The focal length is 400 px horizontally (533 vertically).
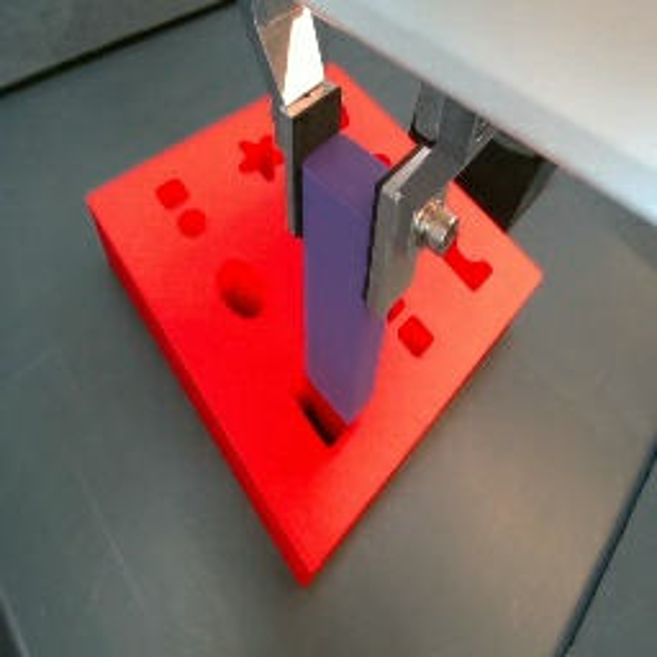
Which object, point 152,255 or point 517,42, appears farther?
point 152,255

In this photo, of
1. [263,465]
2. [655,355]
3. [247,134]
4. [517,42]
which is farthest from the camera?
[655,355]

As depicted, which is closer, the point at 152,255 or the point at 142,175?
the point at 152,255

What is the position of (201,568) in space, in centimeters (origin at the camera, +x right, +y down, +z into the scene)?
(-6.7, 10.0, 22.5)

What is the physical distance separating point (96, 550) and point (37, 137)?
0.27m

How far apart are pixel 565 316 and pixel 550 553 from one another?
154 millimetres

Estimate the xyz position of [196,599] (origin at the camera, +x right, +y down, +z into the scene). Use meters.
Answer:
(-0.068, 0.110, 0.219)

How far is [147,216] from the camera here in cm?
25.9

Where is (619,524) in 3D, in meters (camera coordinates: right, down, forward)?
(0.201, 0.097, 0.267)

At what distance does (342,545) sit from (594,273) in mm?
298

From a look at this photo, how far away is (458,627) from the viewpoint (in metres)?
0.23

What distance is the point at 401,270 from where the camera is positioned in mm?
127

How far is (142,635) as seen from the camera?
20.9 centimetres

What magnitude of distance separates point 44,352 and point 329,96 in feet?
0.79

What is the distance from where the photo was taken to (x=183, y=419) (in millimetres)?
259

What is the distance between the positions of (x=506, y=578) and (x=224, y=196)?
0.26 m

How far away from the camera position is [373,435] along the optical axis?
0.22 metres

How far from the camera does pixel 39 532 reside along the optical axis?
0.22 metres

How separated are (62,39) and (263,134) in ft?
0.75

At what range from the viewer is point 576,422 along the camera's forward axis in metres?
0.30

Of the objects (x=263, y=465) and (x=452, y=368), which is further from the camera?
(x=452, y=368)

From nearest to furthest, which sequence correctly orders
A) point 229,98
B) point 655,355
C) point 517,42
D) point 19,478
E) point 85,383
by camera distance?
1. point 517,42
2. point 19,478
3. point 85,383
4. point 655,355
5. point 229,98

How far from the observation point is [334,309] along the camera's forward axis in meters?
0.16
